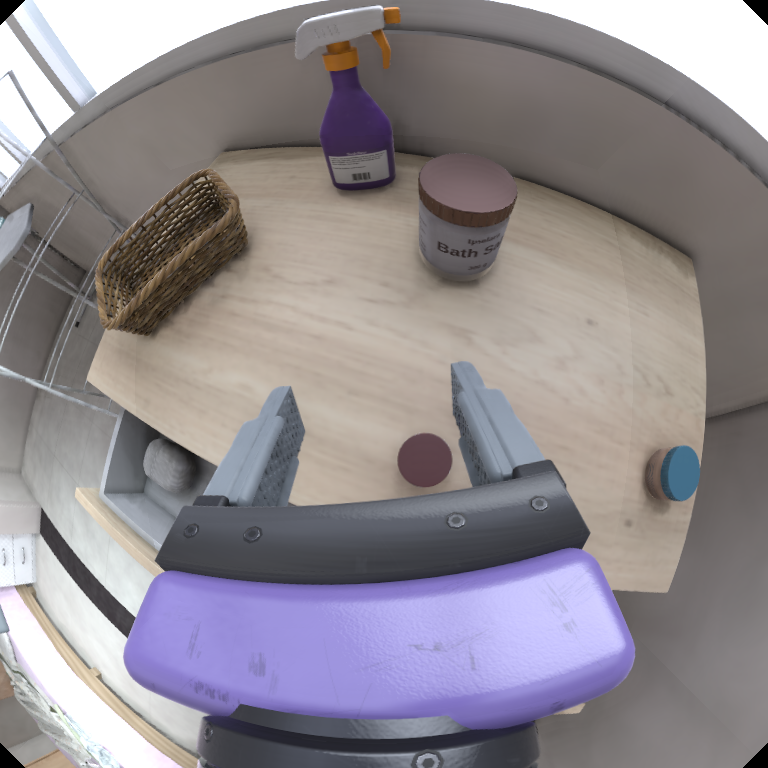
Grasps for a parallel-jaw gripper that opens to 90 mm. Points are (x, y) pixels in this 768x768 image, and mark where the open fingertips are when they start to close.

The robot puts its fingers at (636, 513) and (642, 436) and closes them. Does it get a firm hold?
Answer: No

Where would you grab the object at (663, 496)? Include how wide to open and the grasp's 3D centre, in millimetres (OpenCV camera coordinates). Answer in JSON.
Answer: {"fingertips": [[661, 510], [665, 437]], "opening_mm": 74, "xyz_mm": [279, 90, 218]}

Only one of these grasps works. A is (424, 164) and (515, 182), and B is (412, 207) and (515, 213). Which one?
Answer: B

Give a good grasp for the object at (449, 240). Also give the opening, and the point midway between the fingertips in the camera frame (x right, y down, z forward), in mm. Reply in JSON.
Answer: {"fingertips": [[413, 197], [514, 216]], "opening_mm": 90, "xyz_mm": [70, -154, 238]}

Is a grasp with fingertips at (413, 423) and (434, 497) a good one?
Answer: Yes

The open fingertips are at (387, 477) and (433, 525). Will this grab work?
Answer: No

